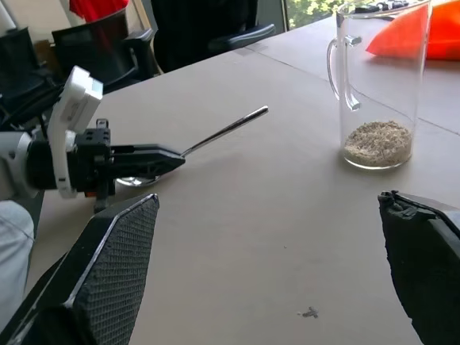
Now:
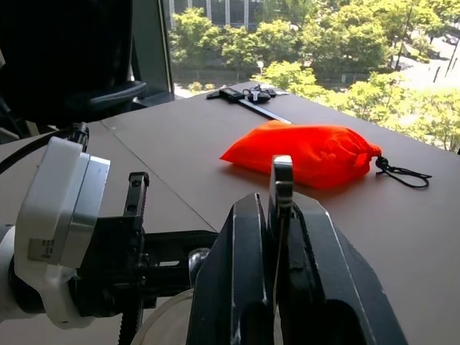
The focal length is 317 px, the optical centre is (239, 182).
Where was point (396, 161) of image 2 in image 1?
out of view
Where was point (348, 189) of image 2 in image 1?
out of view
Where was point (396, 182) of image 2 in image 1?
out of view
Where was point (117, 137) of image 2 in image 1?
[262, 54]
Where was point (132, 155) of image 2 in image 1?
[279, 62]
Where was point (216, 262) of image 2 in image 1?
on the gripper
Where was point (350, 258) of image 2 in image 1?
on the gripper
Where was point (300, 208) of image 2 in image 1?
on the gripper
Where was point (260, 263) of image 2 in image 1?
on the gripper
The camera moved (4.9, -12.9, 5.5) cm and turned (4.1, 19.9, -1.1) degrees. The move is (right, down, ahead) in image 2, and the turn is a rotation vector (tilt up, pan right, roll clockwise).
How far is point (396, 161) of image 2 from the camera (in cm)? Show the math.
In image 1: out of view, so can't triangulate
Depth by eye ≈ 46.4 cm
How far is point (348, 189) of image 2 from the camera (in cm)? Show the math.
In image 1: out of view, so can't triangulate
Depth by eye ≈ 41.3 cm
